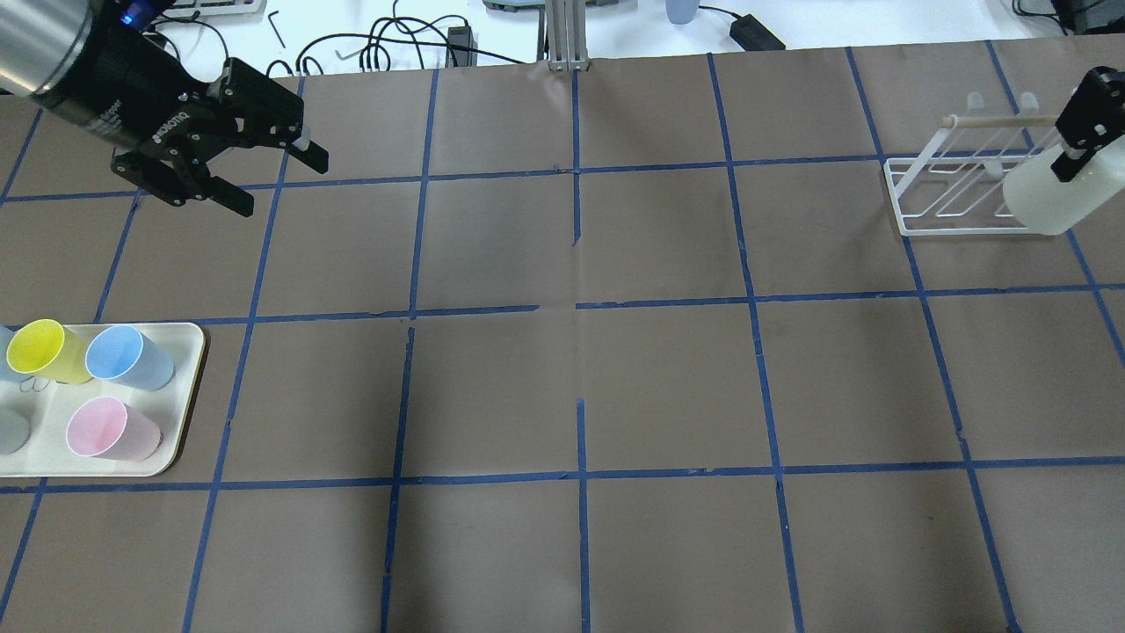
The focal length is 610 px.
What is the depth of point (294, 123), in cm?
45.3
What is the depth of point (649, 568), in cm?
73.7
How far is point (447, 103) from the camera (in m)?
1.053
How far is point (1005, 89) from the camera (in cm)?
99.4
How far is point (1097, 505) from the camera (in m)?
0.743
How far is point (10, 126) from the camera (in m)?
1.095
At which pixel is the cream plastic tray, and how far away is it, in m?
(47, 406), 0.864 m
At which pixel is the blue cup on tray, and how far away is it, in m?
(125, 354), 0.849 m
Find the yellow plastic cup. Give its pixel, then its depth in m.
(41, 347), 0.852 m
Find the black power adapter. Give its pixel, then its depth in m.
(746, 30), 1.163 m
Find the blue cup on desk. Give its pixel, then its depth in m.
(678, 11), 1.179 m
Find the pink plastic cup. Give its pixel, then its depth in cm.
(102, 426), 80.5 cm
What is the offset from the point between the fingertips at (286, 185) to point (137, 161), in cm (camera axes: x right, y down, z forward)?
-9.0, -0.7, -5.4
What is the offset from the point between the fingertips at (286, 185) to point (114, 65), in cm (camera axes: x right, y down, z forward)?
-4.2, -4.5, -14.4
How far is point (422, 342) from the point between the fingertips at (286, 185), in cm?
37.9
